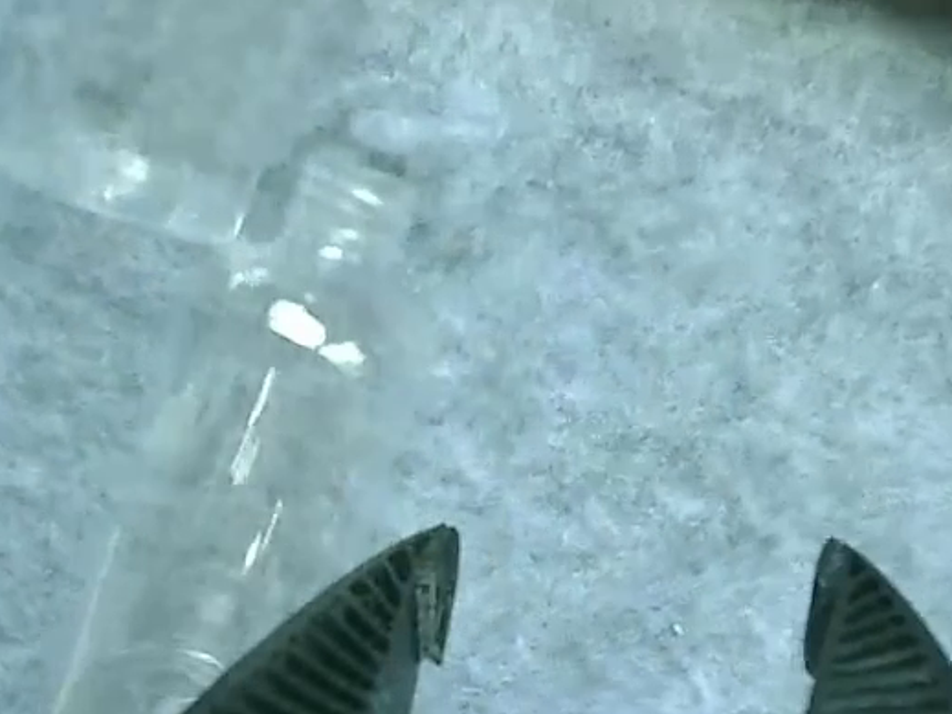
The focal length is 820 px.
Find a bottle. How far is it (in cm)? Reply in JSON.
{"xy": [243, 520], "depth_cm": 16.4}
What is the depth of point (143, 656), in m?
0.171
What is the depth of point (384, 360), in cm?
15.6
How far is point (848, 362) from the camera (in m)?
0.154
